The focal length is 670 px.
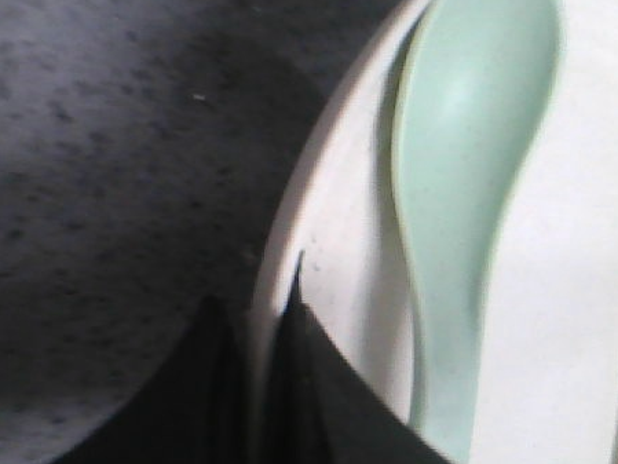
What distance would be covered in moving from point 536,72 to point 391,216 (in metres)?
0.055

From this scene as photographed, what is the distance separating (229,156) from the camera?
0.183 metres

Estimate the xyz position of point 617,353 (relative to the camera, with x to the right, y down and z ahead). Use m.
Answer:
(0.092, 0.036, 0.212)

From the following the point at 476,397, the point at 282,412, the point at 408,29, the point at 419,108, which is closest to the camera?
the point at 282,412

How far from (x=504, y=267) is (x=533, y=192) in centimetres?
2.2

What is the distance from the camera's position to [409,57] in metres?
0.149

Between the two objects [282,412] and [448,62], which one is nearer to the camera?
[282,412]

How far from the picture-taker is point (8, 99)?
14.2cm

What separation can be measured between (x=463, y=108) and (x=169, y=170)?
7.4 centimetres

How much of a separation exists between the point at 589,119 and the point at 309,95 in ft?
0.259

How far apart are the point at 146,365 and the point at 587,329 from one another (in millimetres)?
125

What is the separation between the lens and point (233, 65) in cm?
18.3

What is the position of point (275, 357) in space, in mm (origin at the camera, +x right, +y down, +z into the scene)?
(-5, 20, 112)

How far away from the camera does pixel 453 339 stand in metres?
0.173

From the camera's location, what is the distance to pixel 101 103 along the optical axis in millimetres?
157

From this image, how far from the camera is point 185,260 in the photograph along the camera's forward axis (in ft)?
0.575

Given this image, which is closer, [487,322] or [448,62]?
[448,62]

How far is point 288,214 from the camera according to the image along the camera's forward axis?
0.397 ft

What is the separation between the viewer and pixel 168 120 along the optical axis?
0.170m

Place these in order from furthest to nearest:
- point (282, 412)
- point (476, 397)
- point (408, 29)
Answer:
1. point (476, 397)
2. point (408, 29)
3. point (282, 412)

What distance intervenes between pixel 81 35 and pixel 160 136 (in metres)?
0.031

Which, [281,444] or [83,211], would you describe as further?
[83,211]

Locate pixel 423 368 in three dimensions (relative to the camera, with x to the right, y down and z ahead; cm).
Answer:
(2.7, 3.3, 16.8)
